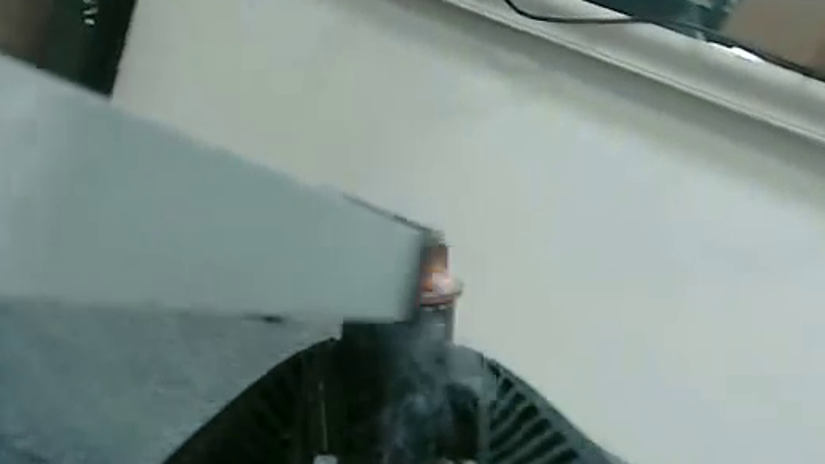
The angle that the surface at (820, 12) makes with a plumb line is 2 degrees.
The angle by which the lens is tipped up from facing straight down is 74 degrees.
